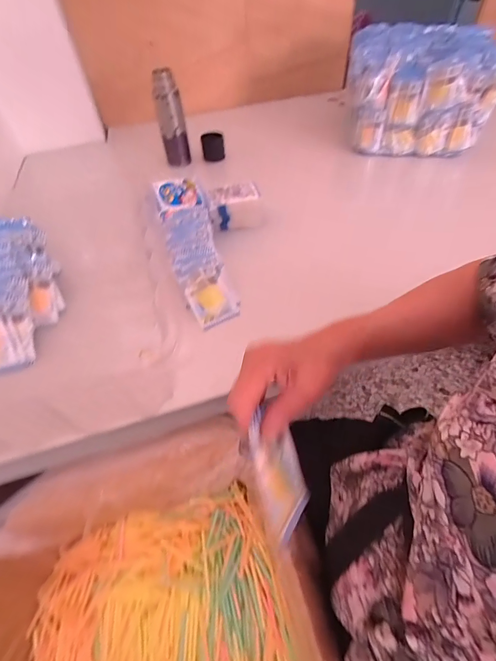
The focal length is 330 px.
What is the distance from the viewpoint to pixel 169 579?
35.2 cm

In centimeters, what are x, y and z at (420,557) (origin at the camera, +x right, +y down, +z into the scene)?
(11.8, 15.6, 22.3)

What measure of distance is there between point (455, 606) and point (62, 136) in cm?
148.7

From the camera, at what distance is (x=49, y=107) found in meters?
1.057

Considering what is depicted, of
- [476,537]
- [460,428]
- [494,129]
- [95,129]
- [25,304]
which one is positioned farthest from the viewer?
[494,129]

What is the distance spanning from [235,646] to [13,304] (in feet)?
1.637

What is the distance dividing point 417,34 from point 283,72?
0.526m

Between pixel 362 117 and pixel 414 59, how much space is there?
5.92 inches

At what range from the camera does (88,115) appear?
1111 millimetres

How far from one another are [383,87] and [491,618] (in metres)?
0.913

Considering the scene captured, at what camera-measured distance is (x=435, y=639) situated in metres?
0.193

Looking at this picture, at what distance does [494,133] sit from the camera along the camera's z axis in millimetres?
1322

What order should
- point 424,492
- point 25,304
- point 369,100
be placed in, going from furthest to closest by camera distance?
point 369,100 → point 25,304 → point 424,492

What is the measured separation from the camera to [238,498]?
1.261ft

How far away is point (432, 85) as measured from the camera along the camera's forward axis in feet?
2.267

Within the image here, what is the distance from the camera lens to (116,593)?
1.161ft

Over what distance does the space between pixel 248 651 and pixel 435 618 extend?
217 mm

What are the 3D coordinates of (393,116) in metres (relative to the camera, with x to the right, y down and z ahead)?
(0.352, -0.516, 0.783)

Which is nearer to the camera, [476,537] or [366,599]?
[476,537]

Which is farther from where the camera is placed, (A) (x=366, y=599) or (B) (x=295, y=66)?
(B) (x=295, y=66)

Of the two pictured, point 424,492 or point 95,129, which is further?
point 95,129

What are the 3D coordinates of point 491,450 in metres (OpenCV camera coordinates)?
(0.148, 0.073, 0.198)

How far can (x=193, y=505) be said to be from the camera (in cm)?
37.8
